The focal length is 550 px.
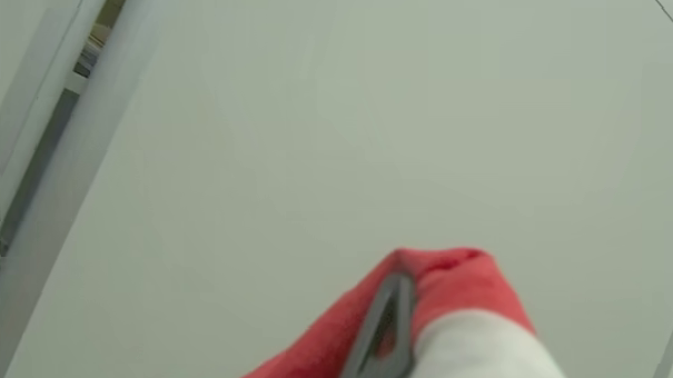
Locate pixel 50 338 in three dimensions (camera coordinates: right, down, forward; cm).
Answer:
(-24.6, 13.1, 49.8)

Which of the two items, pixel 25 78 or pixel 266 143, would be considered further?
pixel 266 143

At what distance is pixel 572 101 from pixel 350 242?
400mm

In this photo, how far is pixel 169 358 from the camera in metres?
0.550

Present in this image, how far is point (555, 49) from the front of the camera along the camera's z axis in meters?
0.737

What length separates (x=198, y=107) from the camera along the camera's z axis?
53.4 cm

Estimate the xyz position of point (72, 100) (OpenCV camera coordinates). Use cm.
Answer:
(-21.0, -6.9, 48.7)

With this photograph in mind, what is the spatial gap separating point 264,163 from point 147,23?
6.11 inches

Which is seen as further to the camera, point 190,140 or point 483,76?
point 483,76

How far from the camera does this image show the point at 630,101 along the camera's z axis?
2.735 feet

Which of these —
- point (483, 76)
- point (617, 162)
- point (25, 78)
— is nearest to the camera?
point (25, 78)

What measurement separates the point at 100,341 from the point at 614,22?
78.1 centimetres

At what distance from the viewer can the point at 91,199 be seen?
50.2cm

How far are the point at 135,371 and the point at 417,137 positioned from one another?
0.390 meters

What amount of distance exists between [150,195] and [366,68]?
0.254 metres

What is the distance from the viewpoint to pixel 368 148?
0.623m

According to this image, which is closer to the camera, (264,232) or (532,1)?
(264,232)

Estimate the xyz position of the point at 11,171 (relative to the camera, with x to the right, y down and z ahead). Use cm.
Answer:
(-25.3, -1.1, 47.3)

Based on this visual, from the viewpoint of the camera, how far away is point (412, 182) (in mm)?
660

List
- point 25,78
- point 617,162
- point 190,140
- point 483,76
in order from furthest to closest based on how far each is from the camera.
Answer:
point 617,162, point 483,76, point 190,140, point 25,78

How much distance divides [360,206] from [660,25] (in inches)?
23.69

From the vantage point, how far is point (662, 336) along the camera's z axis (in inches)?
40.15

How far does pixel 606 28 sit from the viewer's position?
77.7cm
